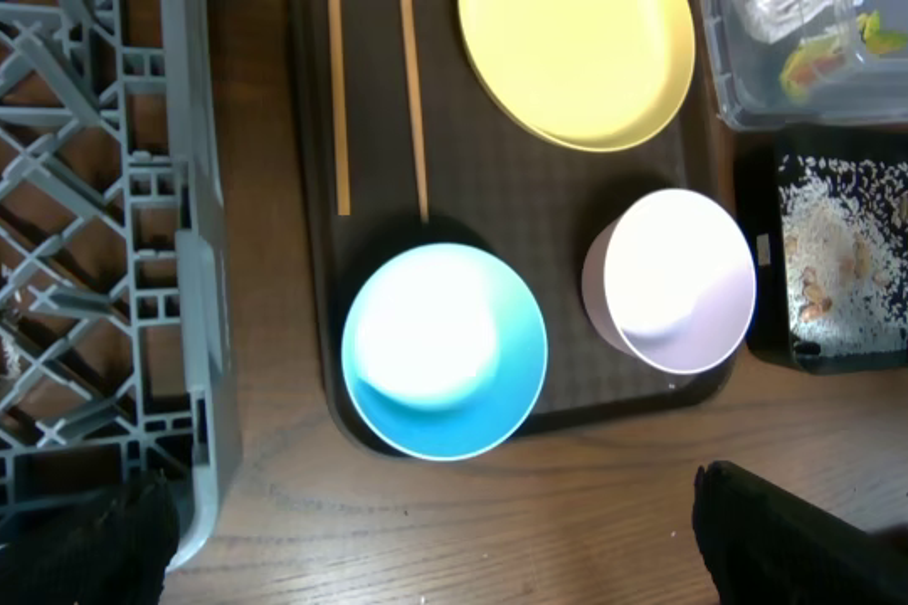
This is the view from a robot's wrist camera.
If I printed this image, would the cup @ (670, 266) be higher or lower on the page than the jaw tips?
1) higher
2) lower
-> 1
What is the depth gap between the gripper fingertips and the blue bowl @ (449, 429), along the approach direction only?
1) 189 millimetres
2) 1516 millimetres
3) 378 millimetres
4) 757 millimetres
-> 1
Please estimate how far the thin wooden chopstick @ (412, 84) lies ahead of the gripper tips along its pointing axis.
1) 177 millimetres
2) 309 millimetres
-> 2
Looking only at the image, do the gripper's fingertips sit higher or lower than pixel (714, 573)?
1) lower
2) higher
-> 2
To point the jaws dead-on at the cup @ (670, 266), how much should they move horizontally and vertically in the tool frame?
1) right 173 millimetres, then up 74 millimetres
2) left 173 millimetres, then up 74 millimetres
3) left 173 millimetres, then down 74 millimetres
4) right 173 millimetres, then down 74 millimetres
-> 4
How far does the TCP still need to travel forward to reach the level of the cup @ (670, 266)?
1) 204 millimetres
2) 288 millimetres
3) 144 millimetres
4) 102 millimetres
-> 2
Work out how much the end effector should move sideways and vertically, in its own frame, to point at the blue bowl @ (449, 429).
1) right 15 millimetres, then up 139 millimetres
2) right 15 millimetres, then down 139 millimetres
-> 2
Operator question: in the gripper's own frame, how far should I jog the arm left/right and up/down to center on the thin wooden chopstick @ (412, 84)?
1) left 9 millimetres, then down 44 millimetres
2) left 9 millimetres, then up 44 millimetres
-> 2
